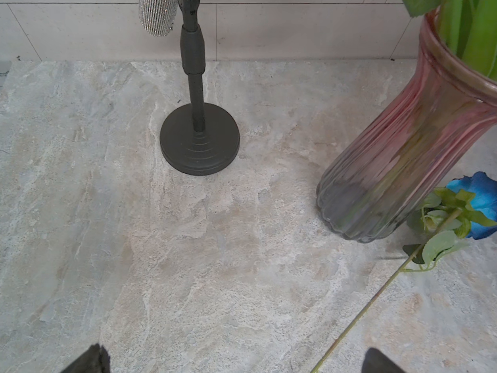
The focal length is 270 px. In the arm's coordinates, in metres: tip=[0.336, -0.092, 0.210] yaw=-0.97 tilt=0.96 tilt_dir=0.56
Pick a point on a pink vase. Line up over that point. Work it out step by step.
Pink vase: at (440, 129)
Spot straight below the gripper: (223, 355)
Gap right in the picture ≈ 0.153 m
Gap up in the picture ≈ 0.136 m
Picture right, in the arm's axes = (cos(yaw), sin(yaw)) = (cos(-0.97), sin(-0.97)) = (0.565, -0.825)
Picture up, in the arm's axes = (-sin(yaw), cos(yaw)) = (0.825, 0.565)
Move = gap right × picture right + gap up × picture up = 0.153 × (0.565, -0.825) + 0.136 × (0.825, 0.565) = (0.199, -0.049) m
Target = tip + move = (0.336, -0.092) + (0.199, -0.049) = (0.535, -0.141) m
Length of the move = √(0.199² + (-0.049)²) = 0.205 m
Already lined up (within 0.02 m)? 0.205 ≥ 0.02, so no
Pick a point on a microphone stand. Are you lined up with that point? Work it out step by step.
Microphone stand: at (199, 138)
Spot straight below the gripper: (223, 355)
Gap right in the picture ≈ -0.040 m
Gap up in the picture ≈ 0.248 m
Picture right, in the arm's axes = (cos(yaw), sin(yaw)) = (cos(-0.97), sin(-0.97)) = (0.565, -0.825)
Picture up, in the arm's axes = (-sin(yaw), cos(yaw)) = (0.825, 0.565)
Move = gap right × picture right + gap up × picture up = -0.040 × (0.565, -0.825) + 0.248 × (0.825, 0.565) = (0.182, 0.173) m
Target = tip + move = (0.336, -0.092) + (0.182, 0.173) = (0.518, 0.081) m
Length of the move = √(0.182² + 0.173²) = 0.251 m
Lined up (within 0.02 m)? 0.251 ≥ 0.02, so no
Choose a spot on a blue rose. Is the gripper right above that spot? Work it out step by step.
Blue rose: at (486, 204)
Spot straight below the gripper: (223, 355)
Gap right in the picture ≈ 0.295 m
Gap up in the picture ≈ 0.142 m
Picture right, in the arm's axes = (cos(yaw), sin(yaw)) = (cos(-0.97), sin(-0.97)) = (0.565, -0.825)
Picture up, in the arm's axes = (-sin(yaw), cos(yaw)) = (0.825, 0.565)
Move = gap right × picture right + gap up × picture up = 0.295 × (0.565, -0.825) + 0.142 × (0.825, 0.565) = (0.284, -0.163) m
Target = tip + move = (0.336, -0.092) + (0.284, -0.163) = (0.620, -0.255) m
Length of the move = √(0.284² + (-0.163)²) = 0.327 m
Lined up (within 0.02 m)? 0.327 ≥ 0.02, so no
